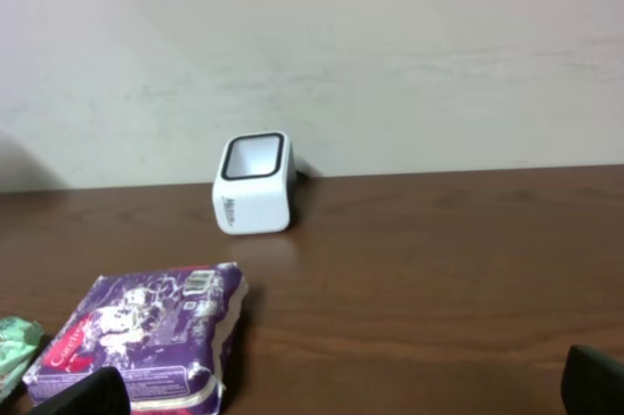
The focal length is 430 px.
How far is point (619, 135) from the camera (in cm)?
53.0
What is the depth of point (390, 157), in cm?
60.4
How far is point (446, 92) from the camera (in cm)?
54.4
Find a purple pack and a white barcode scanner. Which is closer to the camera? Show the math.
Purple pack: at (152, 323), depth: about 30.0 cm
White barcode scanner: at (254, 178), depth: about 49.4 cm
Comparison: 30.0 < 49.4
Answer: purple pack
